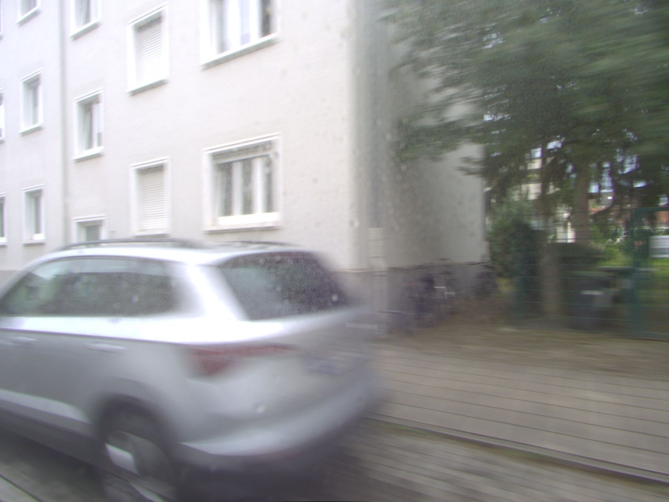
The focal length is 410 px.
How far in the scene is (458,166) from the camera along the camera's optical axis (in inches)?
473

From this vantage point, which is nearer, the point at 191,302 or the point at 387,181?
the point at 191,302

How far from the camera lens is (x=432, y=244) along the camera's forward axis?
9.74 m

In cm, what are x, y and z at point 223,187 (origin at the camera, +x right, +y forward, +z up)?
(-223, 821, 124)

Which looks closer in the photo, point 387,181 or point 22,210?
point 387,181

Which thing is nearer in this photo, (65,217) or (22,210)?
(65,217)

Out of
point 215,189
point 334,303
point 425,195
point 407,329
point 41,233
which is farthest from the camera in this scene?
point 41,233

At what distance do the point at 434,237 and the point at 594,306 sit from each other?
4.01 meters

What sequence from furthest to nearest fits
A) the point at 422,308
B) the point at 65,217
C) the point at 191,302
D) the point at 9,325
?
1. the point at 65,217
2. the point at 422,308
3. the point at 9,325
4. the point at 191,302

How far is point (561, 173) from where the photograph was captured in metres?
22.5

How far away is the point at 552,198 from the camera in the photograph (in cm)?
723

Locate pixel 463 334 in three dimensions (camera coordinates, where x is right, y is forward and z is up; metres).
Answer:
(2.20, 7.09, -1.37)

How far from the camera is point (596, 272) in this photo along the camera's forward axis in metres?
7.76

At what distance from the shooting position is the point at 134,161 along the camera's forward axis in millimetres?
9110

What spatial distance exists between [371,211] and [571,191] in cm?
1209

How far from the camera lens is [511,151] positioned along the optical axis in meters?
5.69

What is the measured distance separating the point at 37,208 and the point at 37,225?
0.50m

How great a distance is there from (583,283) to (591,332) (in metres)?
0.76

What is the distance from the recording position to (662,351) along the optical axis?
5672mm

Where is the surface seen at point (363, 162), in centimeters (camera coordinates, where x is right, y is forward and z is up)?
(45, 663, 135)

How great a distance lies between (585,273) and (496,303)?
12.7 feet

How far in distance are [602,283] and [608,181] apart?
17027 millimetres

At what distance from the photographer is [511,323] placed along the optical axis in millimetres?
7667
